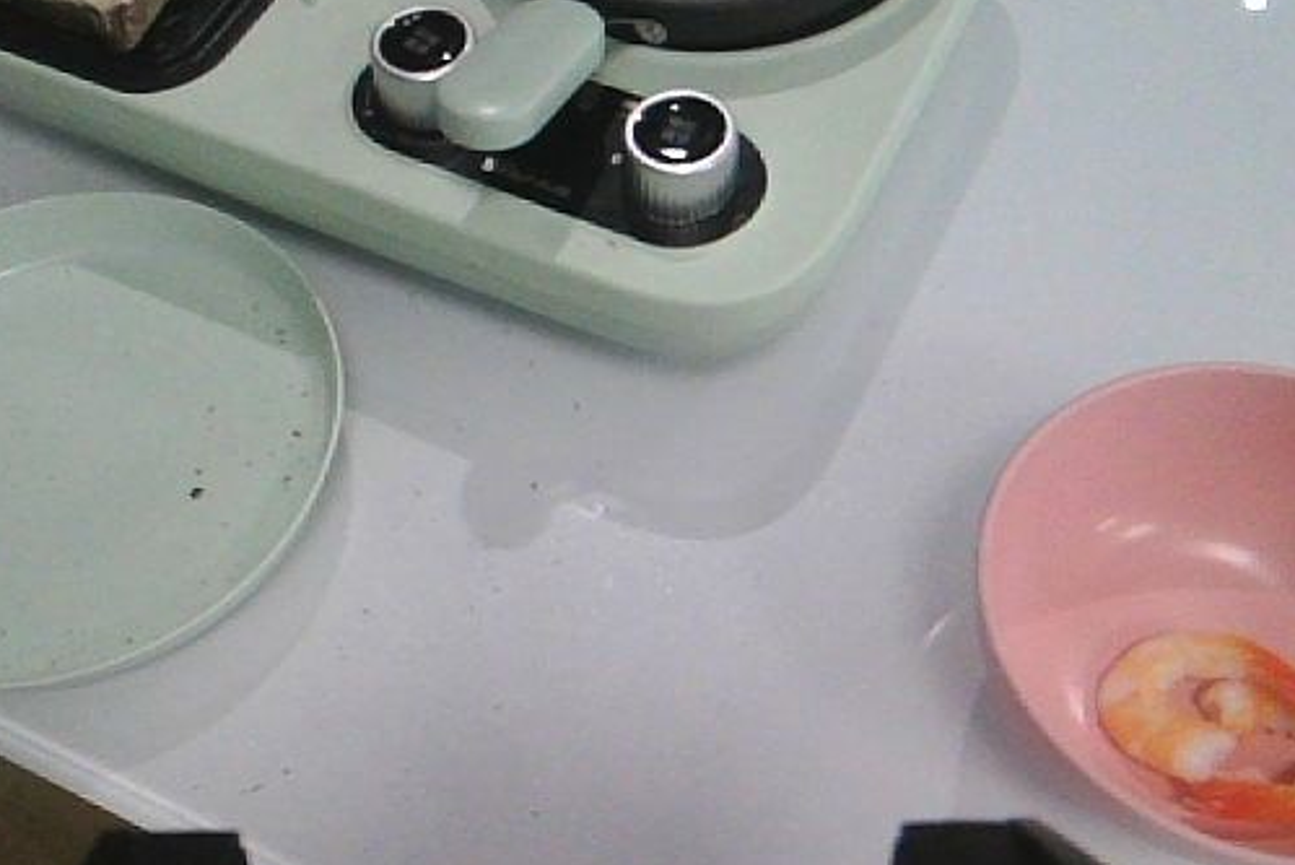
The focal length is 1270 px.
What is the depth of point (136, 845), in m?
0.10
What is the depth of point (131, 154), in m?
0.44
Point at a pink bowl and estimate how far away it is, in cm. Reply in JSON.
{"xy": [1205, 494], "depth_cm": 35.4}
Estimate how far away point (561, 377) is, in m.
0.42
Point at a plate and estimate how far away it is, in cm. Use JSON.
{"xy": [50, 448], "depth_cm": 41.8}
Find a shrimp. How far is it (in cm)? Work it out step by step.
Position in the image: (1187, 694)
Opposite edges: (1184, 797), (1292, 665)
Apparent span = √((1292 − 1184)² + (797 − 665)²) = 171 px
Actual span ≈ 4.6 cm
Depth = focal length × actual span / apparent span = 1270 × 4.6 / 171 = 34.2 cm
